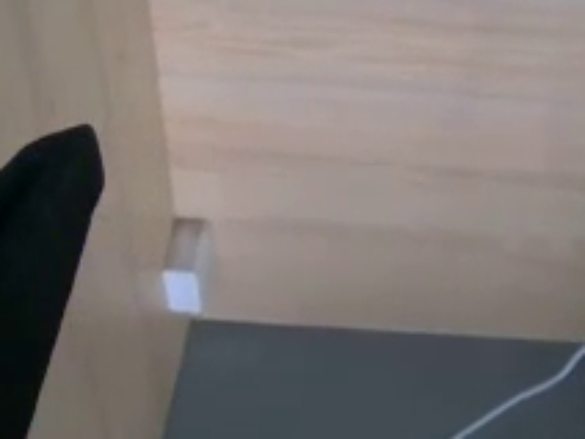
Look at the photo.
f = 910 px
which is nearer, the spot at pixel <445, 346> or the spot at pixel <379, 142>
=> the spot at pixel <379, 142>
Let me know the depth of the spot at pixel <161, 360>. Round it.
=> 1.14m
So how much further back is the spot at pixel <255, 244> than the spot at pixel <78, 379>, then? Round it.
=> 0.38m
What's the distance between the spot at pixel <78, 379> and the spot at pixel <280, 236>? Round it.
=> 0.41m
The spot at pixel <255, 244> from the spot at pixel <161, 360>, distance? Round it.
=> 0.18m
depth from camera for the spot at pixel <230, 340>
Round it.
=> 1.27m
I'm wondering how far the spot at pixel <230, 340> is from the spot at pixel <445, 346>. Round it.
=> 0.29m
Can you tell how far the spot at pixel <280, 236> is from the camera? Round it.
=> 1.15m
